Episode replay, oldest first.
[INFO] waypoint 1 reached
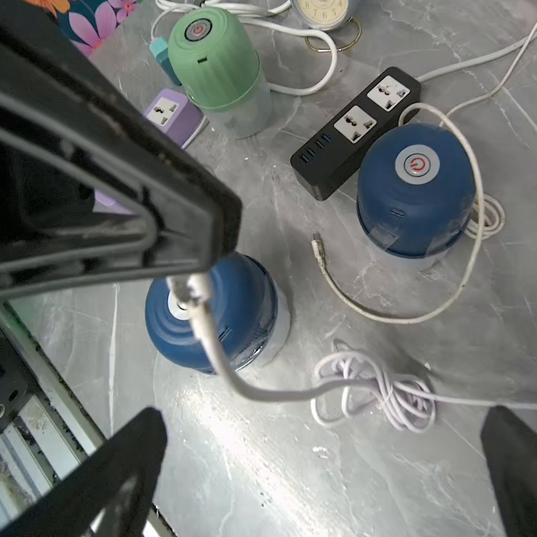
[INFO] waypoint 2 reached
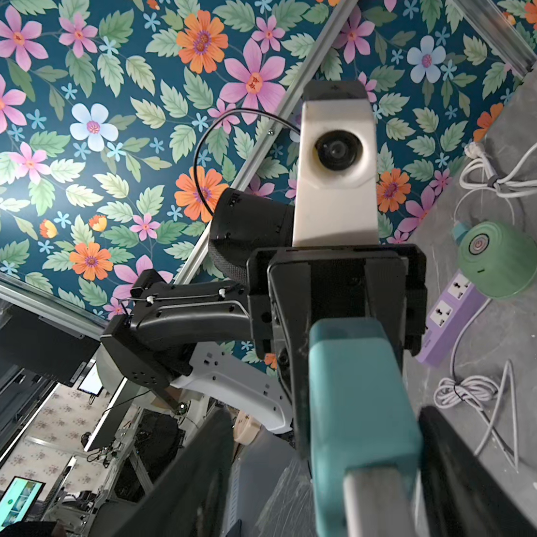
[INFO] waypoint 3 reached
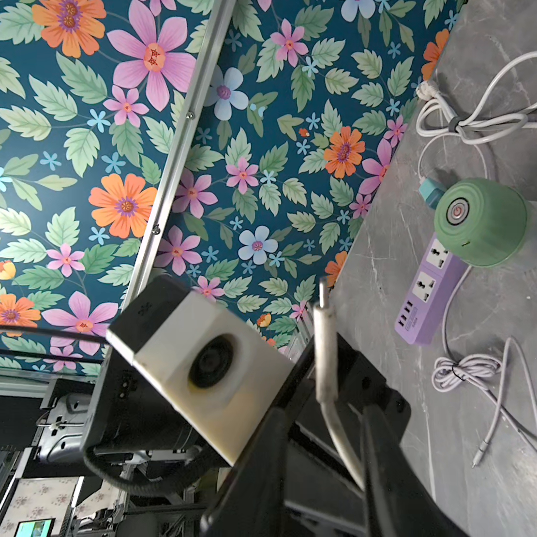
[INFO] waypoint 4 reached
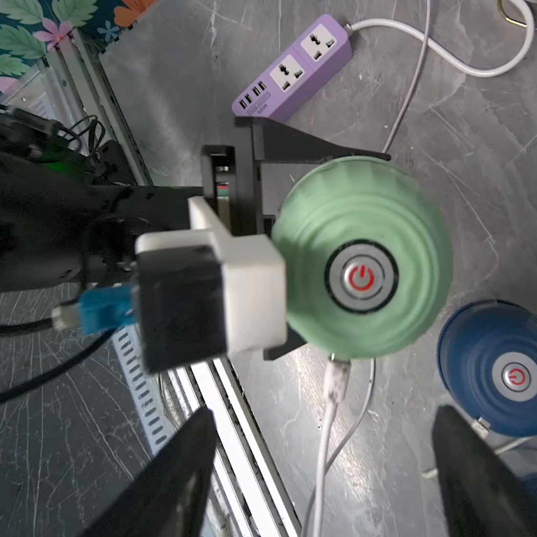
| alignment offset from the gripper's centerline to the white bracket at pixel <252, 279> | 2 cm left; 3 cm up. |
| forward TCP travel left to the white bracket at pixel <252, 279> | 3 cm. |
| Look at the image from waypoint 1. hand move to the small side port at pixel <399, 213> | 5 cm right; 1 cm up; 14 cm forward. |
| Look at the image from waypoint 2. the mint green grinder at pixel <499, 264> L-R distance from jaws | 21 cm right. |
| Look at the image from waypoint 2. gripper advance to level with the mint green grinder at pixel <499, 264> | 27 cm. |
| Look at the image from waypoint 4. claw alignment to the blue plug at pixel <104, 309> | 7 cm left; 2 cm up. |
